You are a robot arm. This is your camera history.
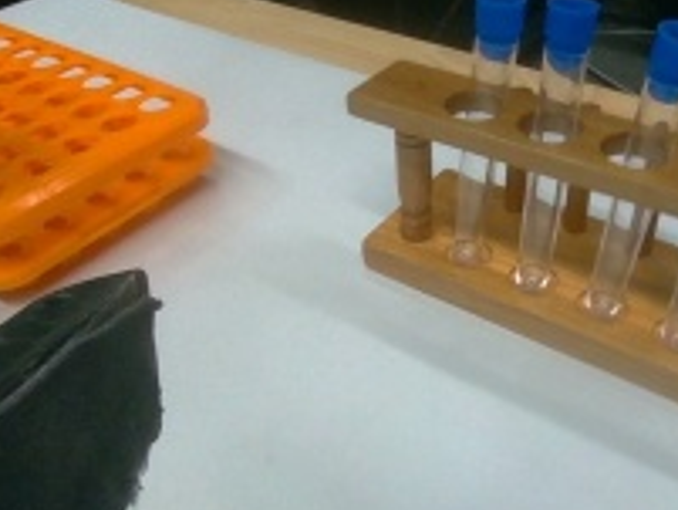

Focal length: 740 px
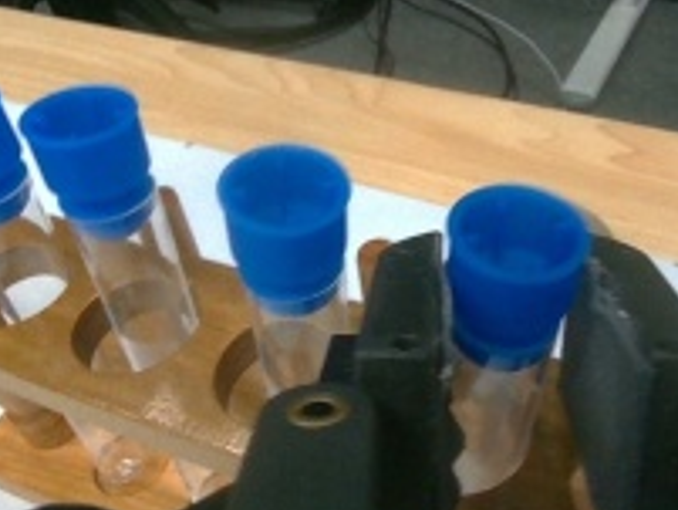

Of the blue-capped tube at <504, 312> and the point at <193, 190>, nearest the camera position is the blue-capped tube at <504, 312>.
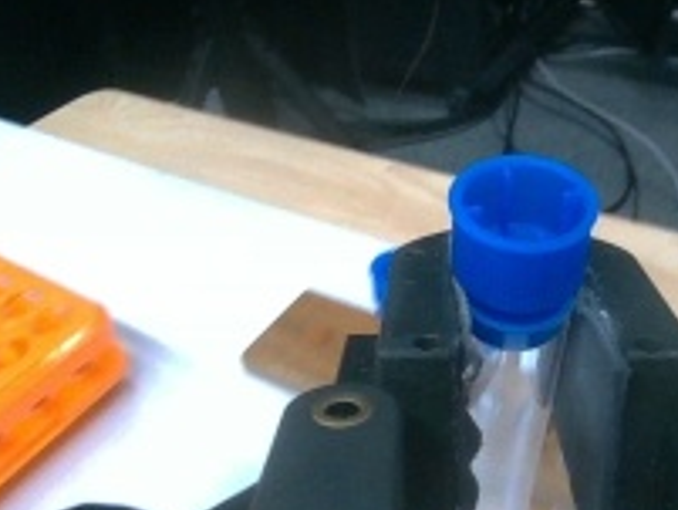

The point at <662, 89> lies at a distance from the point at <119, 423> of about 168 cm.
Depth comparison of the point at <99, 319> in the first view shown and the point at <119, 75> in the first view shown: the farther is the point at <119, 75> in the first view shown.
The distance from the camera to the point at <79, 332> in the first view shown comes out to 8 cm.
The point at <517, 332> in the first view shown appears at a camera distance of 28 cm.
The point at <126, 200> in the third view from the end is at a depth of 35 cm.
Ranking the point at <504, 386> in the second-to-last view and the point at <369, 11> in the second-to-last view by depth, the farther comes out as the point at <369, 11> in the second-to-last view.
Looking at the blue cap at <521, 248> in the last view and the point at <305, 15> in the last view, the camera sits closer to the blue cap at <521, 248> in the last view.
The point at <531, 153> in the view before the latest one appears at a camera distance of 31 cm.
